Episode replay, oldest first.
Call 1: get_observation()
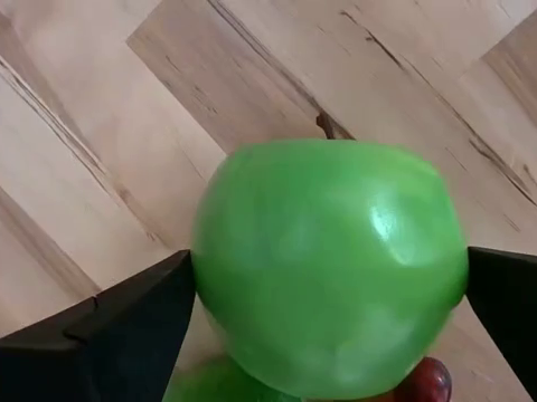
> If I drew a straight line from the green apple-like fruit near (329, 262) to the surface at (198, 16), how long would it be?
About 11.9 centimeters.
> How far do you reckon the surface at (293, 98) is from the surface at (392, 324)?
About 9.8 centimeters.
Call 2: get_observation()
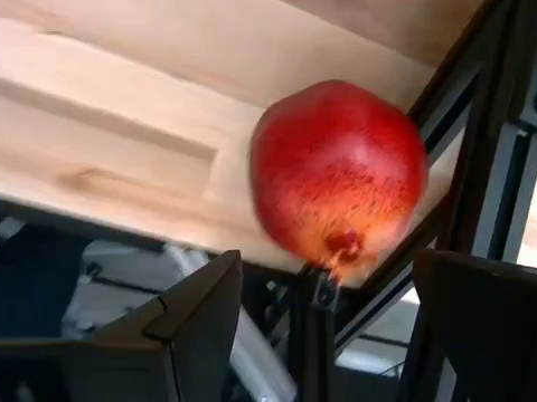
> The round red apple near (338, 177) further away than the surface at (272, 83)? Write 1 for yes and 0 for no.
0
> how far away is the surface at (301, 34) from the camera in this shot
About 16.8 centimeters.
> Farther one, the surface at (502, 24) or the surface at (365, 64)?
The surface at (365, 64).
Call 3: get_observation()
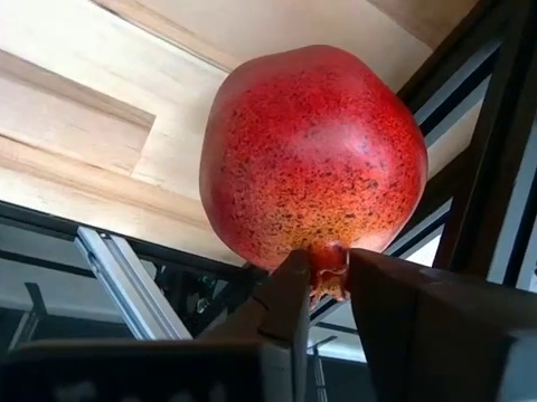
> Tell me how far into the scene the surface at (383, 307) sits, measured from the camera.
About 7.3 centimeters.
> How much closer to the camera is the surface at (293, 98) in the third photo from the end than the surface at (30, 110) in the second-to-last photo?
6.9 centimeters.
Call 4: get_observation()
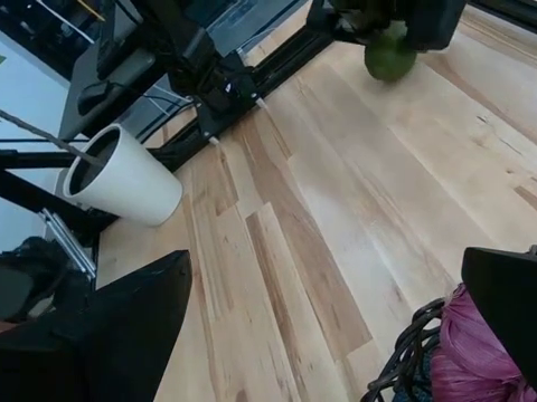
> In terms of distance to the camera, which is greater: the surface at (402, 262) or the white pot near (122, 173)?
The white pot near (122, 173).
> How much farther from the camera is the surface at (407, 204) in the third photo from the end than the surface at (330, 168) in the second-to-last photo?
3.9 centimeters.
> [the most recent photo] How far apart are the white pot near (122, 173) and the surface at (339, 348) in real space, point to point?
About 38.9 centimeters.
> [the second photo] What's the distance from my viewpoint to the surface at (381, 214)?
About 13.7 centimeters.
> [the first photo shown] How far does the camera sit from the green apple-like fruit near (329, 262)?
About 7.8 centimeters.
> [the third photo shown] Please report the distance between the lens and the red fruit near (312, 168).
About 10.1 centimeters.
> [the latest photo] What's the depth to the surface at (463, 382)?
About 16.8 centimeters.
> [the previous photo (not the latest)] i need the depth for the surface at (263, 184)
About 10.3 centimeters.
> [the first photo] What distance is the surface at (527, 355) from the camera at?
About 7.6 centimeters.
